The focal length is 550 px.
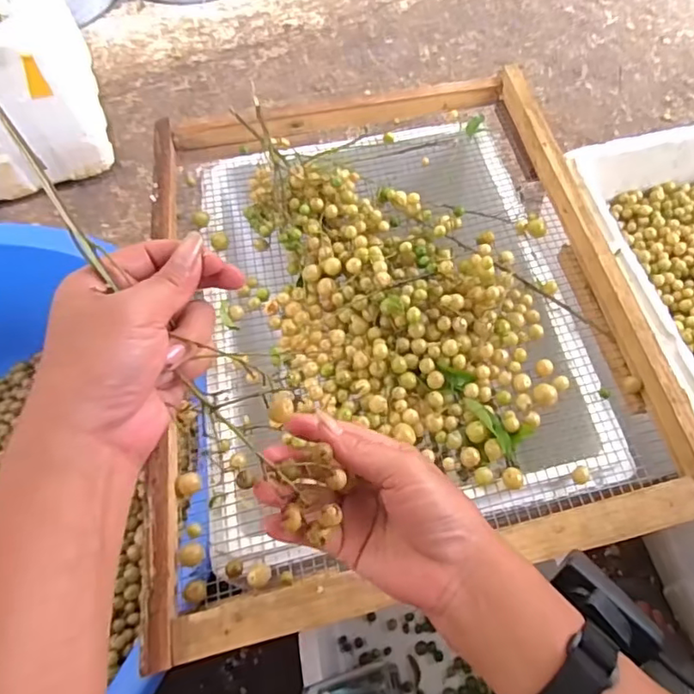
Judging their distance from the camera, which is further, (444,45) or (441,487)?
(444,45)

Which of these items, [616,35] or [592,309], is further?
[616,35]

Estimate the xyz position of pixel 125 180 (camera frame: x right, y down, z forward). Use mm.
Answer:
(-433, -336, 1153)

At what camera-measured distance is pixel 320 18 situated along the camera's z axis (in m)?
1.35

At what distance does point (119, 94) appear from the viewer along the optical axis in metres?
1.25

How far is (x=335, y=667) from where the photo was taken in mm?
681

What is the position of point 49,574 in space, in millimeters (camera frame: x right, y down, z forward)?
(-117, 90, 248)

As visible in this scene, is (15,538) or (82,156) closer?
(15,538)

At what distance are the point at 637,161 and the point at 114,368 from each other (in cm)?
69.6

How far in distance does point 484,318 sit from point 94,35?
1.31m

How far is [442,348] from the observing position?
0.52 m

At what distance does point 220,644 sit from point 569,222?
0.51m

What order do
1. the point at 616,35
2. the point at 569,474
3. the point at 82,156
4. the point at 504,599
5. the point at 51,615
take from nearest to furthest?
1. the point at 51,615
2. the point at 504,599
3. the point at 569,474
4. the point at 82,156
5. the point at 616,35

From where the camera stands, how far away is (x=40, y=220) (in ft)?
3.58

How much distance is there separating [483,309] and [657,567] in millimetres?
446

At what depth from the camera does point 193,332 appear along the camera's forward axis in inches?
12.64

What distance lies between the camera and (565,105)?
1.18m

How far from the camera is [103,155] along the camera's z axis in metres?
1.08

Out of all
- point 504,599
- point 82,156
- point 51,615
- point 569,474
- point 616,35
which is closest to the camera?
point 51,615

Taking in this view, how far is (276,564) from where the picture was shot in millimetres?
468

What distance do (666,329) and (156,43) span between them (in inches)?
51.87

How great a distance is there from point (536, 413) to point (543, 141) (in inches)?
13.54

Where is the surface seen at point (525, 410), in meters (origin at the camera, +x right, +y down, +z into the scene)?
(0.167, 0.058, 0.500)
